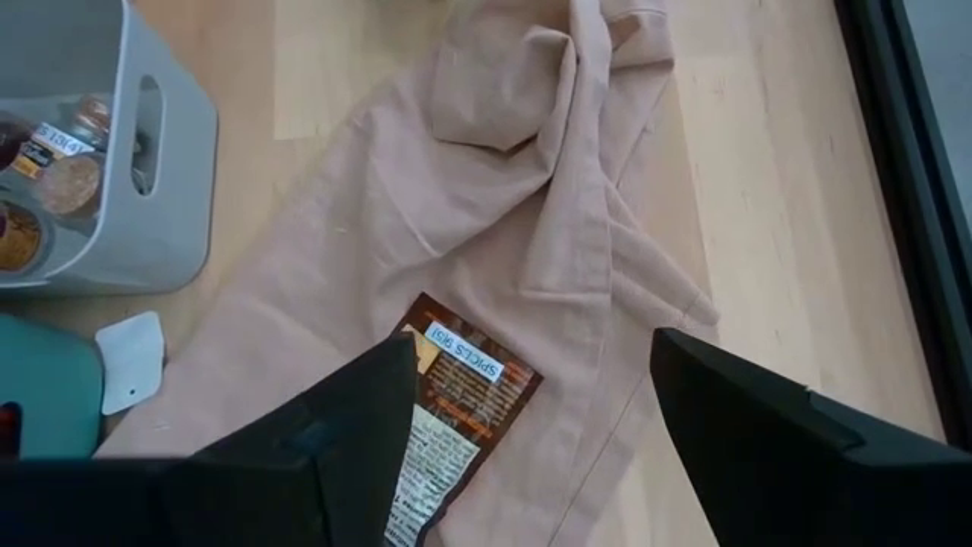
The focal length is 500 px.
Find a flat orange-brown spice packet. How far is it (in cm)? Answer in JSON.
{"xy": [450, 409], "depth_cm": 24.0}
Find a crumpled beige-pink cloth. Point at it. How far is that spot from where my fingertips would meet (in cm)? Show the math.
Where the fingertips would meet: at (533, 357), depth ≈ 10.9 cm
Crumpled beige-pink cloth: at (517, 228), depth ≈ 25.8 cm
Forward = object depth − fingertip depth = 25.8 − 10.9 = 14.9 cm
Right of the fingertips ≈ 0.6 cm
Down from the fingertips ≈ -4.1 cm
Total distance = √(forward² + right² + down²) = √(14.9² + 0.6² + (-4.1)²) = 15.5 cm
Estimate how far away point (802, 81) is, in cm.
28.1
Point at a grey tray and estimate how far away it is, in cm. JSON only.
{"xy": [145, 167], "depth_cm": 25.2}
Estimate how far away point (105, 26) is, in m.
0.25
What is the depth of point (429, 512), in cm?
23.4
